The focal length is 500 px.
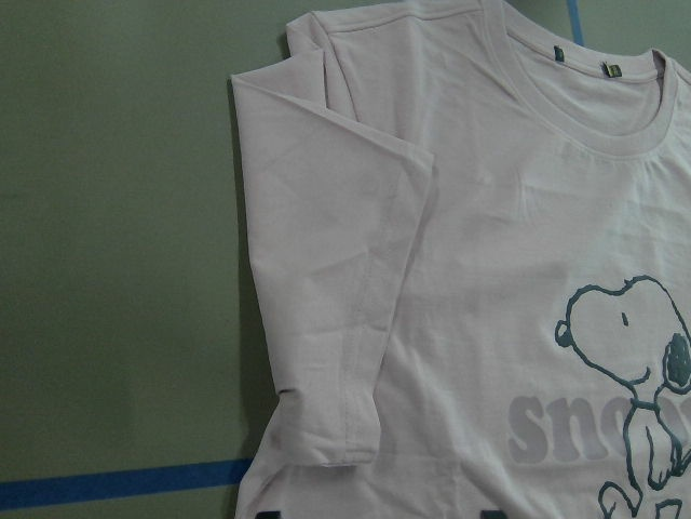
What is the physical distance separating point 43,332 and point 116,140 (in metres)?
0.092

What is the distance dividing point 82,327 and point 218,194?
85mm

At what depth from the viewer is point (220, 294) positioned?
0.772 feet

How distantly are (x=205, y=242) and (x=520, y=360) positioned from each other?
18.6cm

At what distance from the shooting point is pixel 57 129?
0.226 meters

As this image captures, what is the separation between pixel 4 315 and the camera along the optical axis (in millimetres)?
201

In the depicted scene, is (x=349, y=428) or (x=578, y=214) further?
(x=578, y=214)

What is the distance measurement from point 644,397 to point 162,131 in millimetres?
324

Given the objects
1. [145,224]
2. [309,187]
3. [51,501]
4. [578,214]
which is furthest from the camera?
[578,214]

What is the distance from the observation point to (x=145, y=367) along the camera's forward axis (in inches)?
8.50

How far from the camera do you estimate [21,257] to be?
0.208 meters

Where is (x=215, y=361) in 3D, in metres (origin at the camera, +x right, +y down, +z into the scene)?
(-0.059, 0.045, 0.227)

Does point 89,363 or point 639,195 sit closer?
point 89,363

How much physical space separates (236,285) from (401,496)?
129 mm

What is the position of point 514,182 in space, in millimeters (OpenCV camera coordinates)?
(107, -51, 319)

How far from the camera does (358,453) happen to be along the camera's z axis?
23.5cm

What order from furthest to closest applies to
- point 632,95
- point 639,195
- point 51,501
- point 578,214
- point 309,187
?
1. point 632,95
2. point 639,195
3. point 578,214
4. point 309,187
5. point 51,501

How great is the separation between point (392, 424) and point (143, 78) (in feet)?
0.690

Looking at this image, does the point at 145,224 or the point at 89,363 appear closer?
the point at 89,363

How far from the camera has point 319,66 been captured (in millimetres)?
286

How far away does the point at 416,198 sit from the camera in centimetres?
28.6

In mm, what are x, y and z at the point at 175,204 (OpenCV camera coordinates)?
(-81, -27, 238)

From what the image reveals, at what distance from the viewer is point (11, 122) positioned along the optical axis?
220 mm
